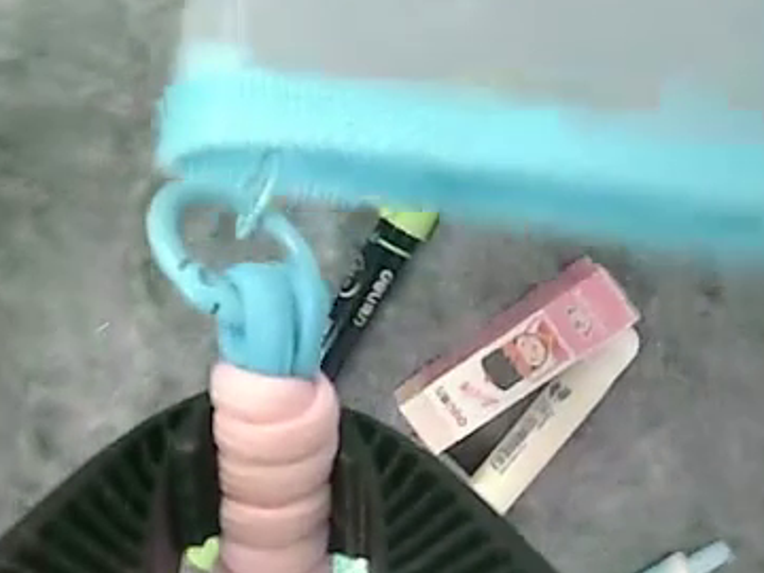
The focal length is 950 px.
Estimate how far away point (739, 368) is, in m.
0.25
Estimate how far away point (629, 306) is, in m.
0.23
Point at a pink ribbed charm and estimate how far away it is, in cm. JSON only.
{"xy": [274, 427], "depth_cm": 12.1}
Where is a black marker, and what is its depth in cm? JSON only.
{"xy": [397, 236], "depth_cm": 23.6}
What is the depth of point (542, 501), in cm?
25.3
